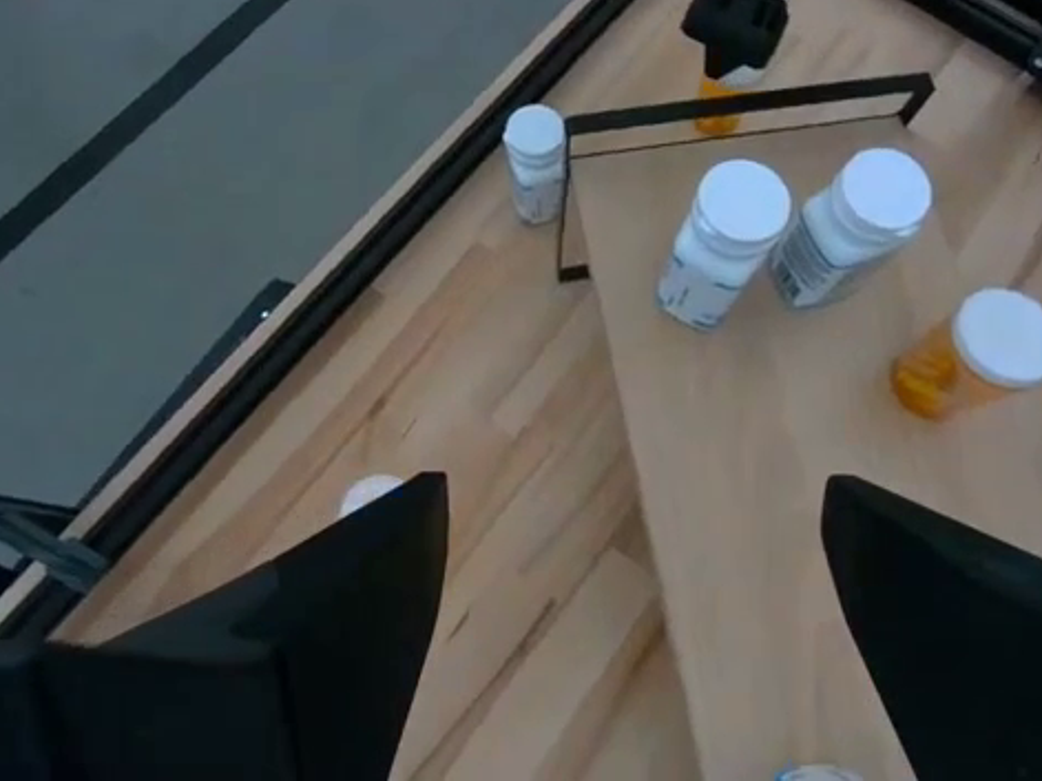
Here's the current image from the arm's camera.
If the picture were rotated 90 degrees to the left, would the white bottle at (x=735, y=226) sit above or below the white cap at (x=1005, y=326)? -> Below.
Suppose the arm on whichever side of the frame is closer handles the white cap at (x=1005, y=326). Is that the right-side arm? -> Yes.
